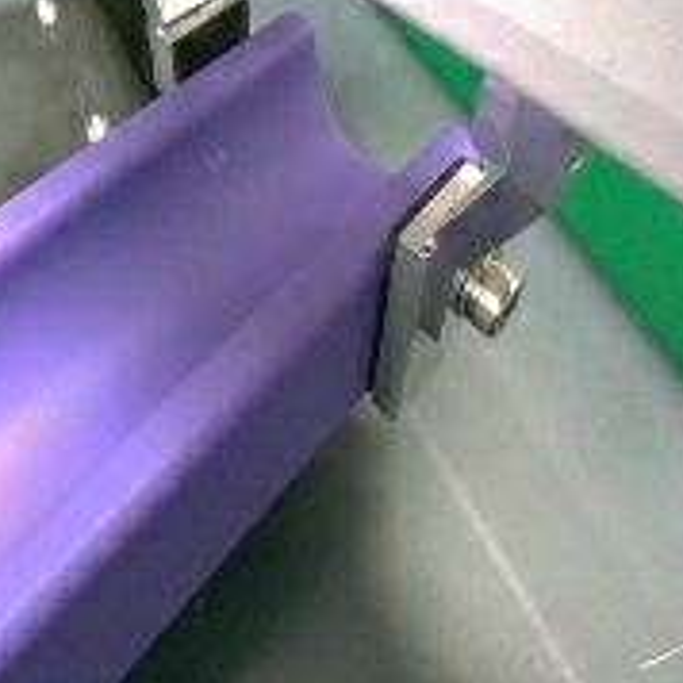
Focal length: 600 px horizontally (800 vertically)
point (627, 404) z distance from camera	19.5 cm
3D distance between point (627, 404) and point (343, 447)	9.0 cm
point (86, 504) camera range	8.6 cm
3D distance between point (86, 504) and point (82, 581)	0.9 cm
